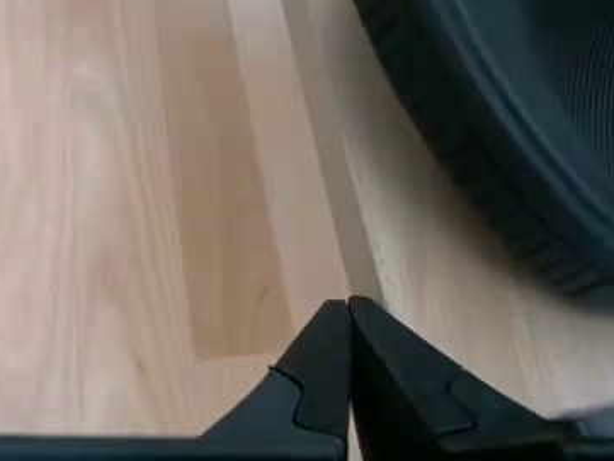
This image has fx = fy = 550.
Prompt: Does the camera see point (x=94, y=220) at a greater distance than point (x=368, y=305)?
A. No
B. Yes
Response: B

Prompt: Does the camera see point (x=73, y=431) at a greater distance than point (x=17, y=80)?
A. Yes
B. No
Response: B

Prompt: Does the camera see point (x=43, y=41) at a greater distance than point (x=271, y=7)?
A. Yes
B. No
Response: B

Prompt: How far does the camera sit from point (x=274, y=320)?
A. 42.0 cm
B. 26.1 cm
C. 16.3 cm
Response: B

